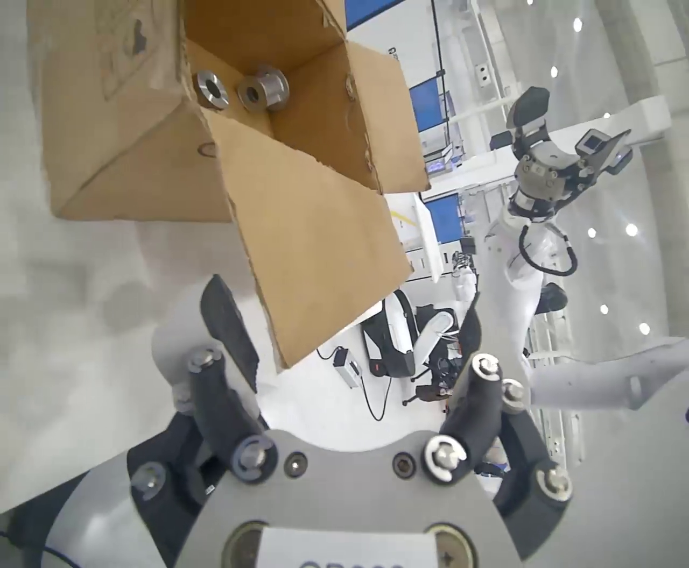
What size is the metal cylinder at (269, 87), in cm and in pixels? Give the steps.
Actual size: about 7.1 cm
Edges: (237, 91), (288, 86)
Size in the image = sqrt((288 - 237)^2 + (91 - 86)^2) = 51 px
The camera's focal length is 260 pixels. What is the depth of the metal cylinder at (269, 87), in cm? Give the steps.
Depth = focal length * actual size / size in the image = 260 * 7.1 / 51 = 36.2 cm
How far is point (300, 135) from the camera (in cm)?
41.2
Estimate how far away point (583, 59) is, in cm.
338.9
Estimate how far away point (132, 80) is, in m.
0.114
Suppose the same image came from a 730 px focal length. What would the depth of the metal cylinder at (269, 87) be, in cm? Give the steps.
Depth = focal length * actual size / size in the image = 730 * 7.1 / 51 = 101.6 cm
